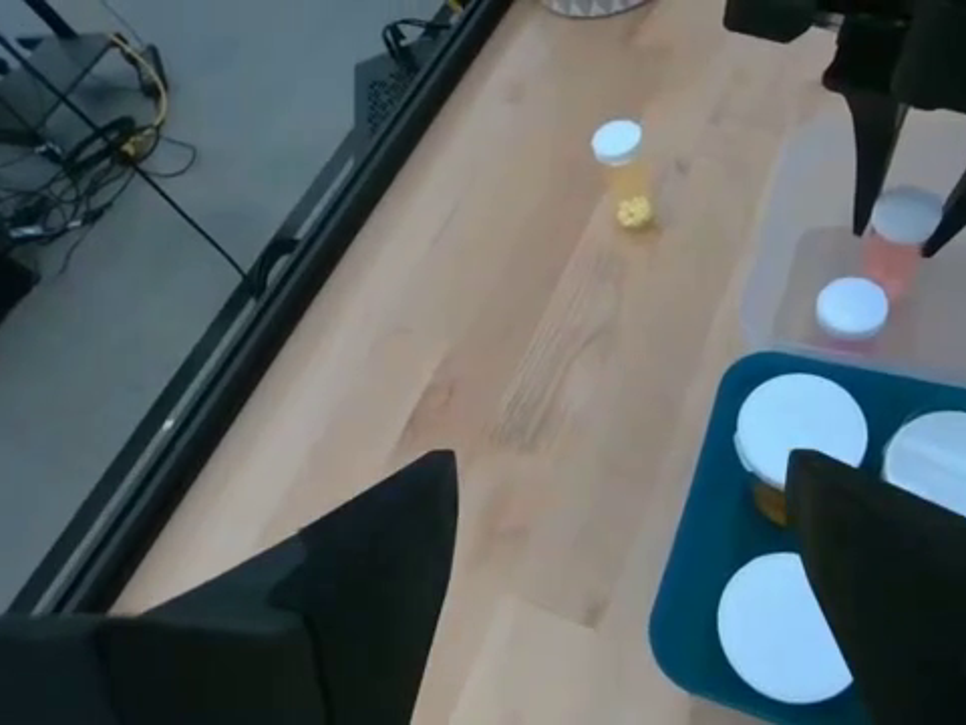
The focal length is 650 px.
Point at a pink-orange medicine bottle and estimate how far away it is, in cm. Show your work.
Position in the image: (908, 210)
Edge pixels: (870, 228), (920, 249)
Size in the image = sqrt((920 - 870)^2 + (249 - 228)^2) = 54 px
Actual size ≈ 2.2 cm
Depth = focal length * actual size / size in the image = 650 * 2.2 / 54 = 26.5 cm
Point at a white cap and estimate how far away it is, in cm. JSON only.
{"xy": [956, 460], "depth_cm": 21.3}
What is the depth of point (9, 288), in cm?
200.4
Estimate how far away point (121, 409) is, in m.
1.659
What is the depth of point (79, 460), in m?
1.615
